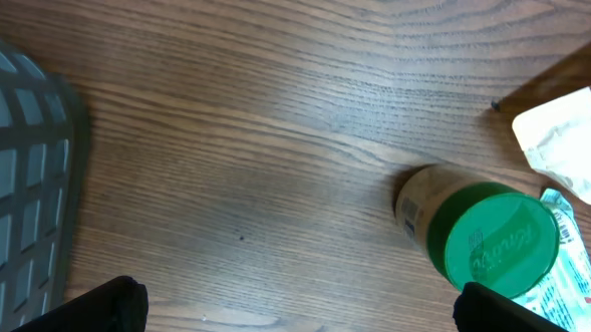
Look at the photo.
### After a horizontal flip (left swapped with right), which half of the image would the teal packet at (563, 299) be in, right or left?
left

### If the photo were a map with north at the top, would the teal packet at (563, 299) be south of the green-lid jar at (483, 229)?
yes

### Treating the image as a 2D array with row 0 at the bottom, is the green-lid jar at (483, 229) in a higher-numbered row than the teal packet at (563, 299)?
yes

